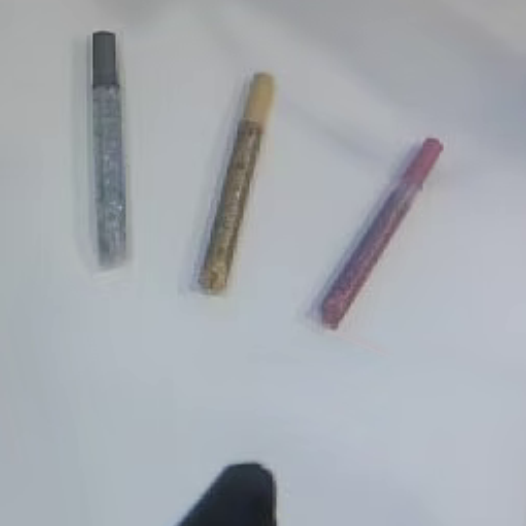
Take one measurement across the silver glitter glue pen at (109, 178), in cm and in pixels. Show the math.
Physical span ≈ 12.8 cm
Endpoints: (103, 31), (114, 266)
Span in pixels = sqrt((114 - 103)^2 + (266 - 31)^2) = 235 px
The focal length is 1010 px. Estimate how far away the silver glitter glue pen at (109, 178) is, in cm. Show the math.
Distance = focal length * physical span / span in pixels = 1010 * 12.8 / 235 = 55.0 cm
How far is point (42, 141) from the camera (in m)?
0.518
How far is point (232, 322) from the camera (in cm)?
51.6
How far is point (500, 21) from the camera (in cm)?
63.4
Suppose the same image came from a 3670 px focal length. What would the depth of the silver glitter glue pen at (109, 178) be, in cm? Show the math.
Distance = focal length * physical span / span in pixels = 3670 * 12.8 / 235 = 199.9 cm
